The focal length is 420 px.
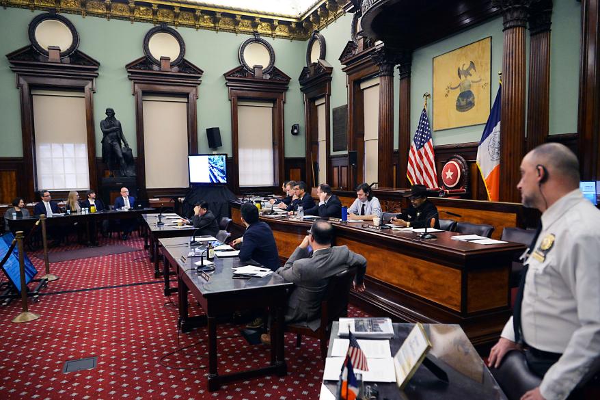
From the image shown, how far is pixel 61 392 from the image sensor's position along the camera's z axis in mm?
3225

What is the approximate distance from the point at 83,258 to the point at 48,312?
3.19 meters

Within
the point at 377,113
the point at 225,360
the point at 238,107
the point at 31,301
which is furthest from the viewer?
the point at 238,107

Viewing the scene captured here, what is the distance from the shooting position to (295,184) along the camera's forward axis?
857 centimetres

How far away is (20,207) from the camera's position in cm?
844

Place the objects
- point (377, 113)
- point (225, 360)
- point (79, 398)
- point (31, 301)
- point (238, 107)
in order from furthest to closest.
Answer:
point (238, 107), point (377, 113), point (31, 301), point (225, 360), point (79, 398)

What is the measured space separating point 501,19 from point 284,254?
4.98m

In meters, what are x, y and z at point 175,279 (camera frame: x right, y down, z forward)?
(-1.90, 1.21, 6.50)

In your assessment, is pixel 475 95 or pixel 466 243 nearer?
pixel 466 243

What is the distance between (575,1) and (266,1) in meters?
8.86

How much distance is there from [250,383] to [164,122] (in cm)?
975

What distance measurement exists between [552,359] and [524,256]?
0.44m

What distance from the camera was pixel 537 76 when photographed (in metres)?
5.93

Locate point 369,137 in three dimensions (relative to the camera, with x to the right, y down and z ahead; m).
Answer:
(1.69, -1.54, 10.38)

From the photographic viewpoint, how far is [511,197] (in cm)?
586

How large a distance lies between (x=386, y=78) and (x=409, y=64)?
52cm

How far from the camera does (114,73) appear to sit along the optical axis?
11070 millimetres

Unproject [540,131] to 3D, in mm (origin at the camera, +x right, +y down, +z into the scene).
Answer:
(3359, -956, 5941)

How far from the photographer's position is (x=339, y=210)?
6.93 metres

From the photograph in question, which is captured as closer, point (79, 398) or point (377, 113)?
point (79, 398)

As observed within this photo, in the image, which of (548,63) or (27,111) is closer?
(548,63)

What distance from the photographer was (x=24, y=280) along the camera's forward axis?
16.3ft

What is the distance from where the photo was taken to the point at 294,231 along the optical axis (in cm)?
650
